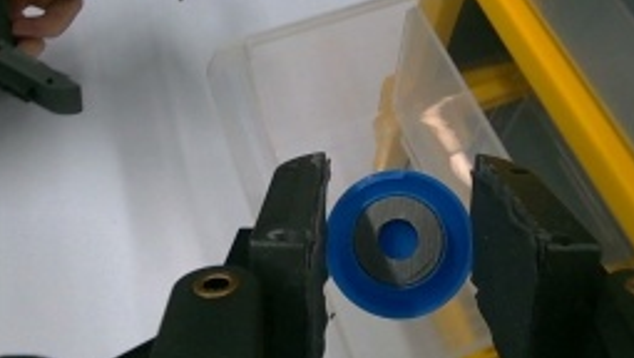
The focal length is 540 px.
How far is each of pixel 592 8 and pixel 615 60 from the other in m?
0.016

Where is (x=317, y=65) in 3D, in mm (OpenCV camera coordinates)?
(0, -44, 208)

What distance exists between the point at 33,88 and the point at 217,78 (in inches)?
4.79

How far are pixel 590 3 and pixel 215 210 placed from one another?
27.6cm

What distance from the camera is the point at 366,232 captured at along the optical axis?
89mm

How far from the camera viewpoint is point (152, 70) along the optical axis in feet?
1.367

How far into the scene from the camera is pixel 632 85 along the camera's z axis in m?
0.140

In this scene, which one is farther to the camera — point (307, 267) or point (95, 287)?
point (95, 287)

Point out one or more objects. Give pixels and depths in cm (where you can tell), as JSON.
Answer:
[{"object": "clear drawer", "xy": [304, 93]}, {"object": "blue disc", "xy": [399, 244], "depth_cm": 8.9}]

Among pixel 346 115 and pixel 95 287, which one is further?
pixel 95 287

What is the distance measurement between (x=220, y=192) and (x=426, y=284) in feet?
0.987

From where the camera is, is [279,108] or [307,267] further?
[279,108]

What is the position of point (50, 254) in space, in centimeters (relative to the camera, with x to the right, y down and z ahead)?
(-16.9, 4.8, 35.4)

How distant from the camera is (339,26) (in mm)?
193

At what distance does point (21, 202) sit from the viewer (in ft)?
1.211

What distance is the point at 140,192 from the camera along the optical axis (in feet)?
1.227

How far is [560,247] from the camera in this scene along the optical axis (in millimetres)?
68

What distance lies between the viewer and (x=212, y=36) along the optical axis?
43.2 centimetres
